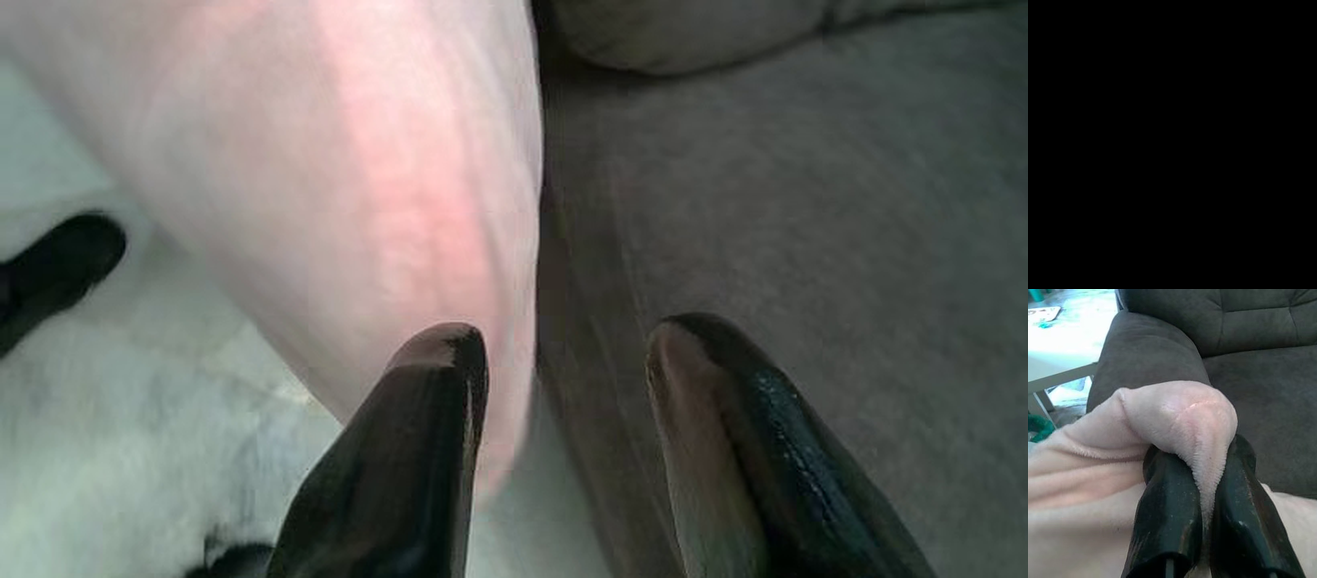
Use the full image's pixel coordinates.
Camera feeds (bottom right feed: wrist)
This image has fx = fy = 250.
The pink fabric at column 1177, row 416 lies at roughly 67mm from the camera.
The surface at column 1260, row 347 lies at roughly 795mm from the camera.
In the real scene, the pink fabric at column 1177, row 416 and the surface at column 1130, row 459 are separated by 49mm, point to point.
The surface at column 1130, row 459 has a depth from the camera of 109mm.
From the viewpoint of this photo, the surface at column 1120, row 444 is 103mm away.
